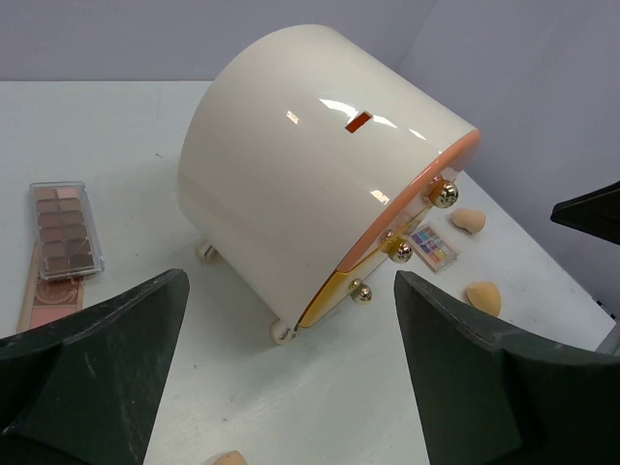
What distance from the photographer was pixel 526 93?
73.7 cm

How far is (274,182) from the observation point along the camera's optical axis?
0.258 metres

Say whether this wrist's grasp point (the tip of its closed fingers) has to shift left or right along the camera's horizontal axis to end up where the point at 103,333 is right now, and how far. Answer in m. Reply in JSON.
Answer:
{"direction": "left", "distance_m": 0.042}

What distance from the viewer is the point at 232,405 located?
0.347m

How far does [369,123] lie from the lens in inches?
10.12

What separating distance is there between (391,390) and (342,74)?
32.7 cm

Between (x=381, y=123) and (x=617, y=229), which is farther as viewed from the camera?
(x=617, y=229)

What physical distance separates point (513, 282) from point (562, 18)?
1.567ft

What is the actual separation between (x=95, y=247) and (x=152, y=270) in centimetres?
6.0

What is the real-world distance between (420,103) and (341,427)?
1.000 ft

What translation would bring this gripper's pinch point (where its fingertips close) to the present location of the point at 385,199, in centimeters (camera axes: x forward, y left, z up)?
(9.3, -5.8, 4.0)

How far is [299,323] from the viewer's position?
30.8 centimetres

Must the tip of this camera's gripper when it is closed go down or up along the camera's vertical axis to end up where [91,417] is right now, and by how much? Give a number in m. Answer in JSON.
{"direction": "down", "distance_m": 0.024}

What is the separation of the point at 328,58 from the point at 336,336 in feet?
0.951

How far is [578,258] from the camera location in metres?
0.734

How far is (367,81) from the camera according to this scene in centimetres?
28.2

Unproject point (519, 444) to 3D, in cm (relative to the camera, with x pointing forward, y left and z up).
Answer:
(6.7, -3.9, -3.7)

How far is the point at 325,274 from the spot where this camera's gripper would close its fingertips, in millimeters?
115

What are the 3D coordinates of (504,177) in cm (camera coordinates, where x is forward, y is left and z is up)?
(80.6, -43.0, 12.5)

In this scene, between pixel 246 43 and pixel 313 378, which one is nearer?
pixel 313 378

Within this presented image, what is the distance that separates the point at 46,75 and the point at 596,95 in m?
0.878

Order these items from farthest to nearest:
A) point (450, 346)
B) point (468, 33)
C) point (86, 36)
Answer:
1. point (468, 33)
2. point (86, 36)
3. point (450, 346)

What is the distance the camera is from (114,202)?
43.7 cm

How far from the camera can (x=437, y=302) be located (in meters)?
0.106

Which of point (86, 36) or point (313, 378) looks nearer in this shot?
point (313, 378)

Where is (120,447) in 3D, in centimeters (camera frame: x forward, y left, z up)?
(9.8, 4.8, -5.5)

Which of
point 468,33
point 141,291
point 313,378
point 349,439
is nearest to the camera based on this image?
point 141,291
